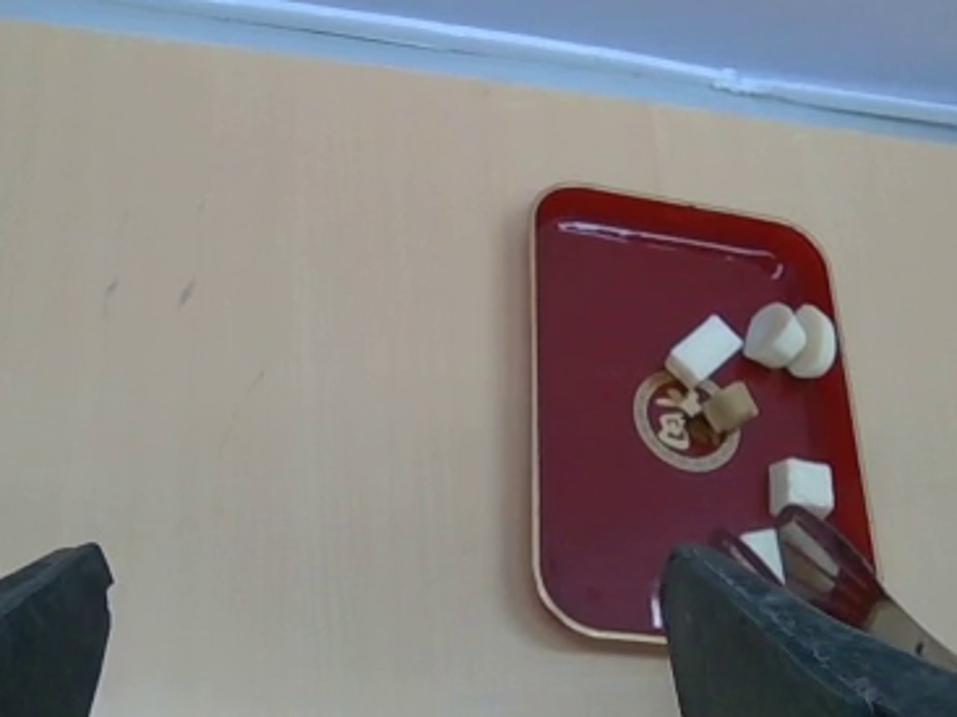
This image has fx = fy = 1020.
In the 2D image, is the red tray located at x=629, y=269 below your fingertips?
No.
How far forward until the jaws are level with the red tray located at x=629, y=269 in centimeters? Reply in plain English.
32.7 cm.
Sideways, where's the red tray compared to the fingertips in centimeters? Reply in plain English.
About 11.4 cm right, I think.
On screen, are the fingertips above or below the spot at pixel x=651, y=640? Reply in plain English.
The fingertips appear above the spot at pixel x=651, y=640 in the camera image.
